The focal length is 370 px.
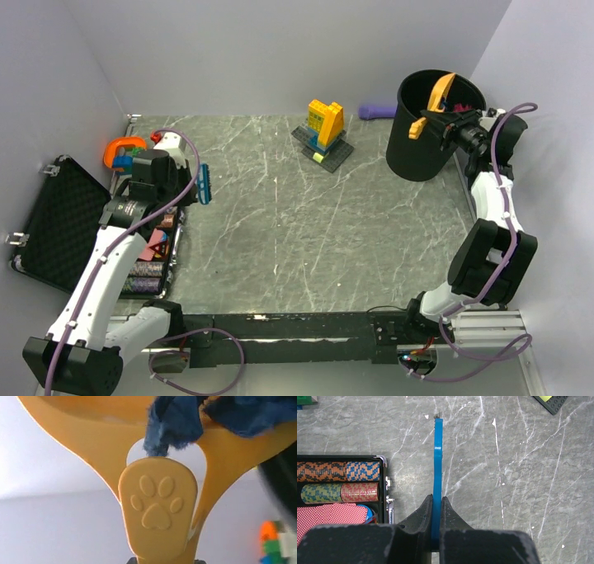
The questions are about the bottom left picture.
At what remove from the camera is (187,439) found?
0.325 feet

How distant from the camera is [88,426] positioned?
4.23 inches

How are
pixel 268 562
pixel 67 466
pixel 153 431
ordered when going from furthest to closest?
pixel 67 466
pixel 268 562
pixel 153 431

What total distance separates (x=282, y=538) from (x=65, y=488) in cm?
64.2

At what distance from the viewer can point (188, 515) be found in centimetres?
10.6

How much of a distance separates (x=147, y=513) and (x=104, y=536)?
0.989 meters

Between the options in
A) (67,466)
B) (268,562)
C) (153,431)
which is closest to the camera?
(153,431)

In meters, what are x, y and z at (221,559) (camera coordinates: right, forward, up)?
(0.210, 1.034, -0.231)

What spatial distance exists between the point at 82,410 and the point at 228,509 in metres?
1.008

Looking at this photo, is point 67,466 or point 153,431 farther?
point 67,466

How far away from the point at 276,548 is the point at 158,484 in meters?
0.891

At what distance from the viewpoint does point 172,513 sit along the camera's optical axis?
0.347 ft

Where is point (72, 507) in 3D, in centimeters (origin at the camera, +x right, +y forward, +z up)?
(-22.0, 110.7, -8.3)

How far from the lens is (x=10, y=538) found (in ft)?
3.583

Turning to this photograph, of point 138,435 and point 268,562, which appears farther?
point 268,562

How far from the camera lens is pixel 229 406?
0.337 feet

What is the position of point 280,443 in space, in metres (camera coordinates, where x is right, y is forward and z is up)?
(0.039, 0.106, 0.011)

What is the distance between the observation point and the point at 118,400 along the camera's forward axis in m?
0.123

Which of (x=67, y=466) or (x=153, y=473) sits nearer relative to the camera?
(x=153, y=473)

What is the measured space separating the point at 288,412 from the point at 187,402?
0.029 meters

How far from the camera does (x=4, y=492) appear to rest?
1.104 metres

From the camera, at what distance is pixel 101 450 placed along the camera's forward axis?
109 mm

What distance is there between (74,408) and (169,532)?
45 millimetres
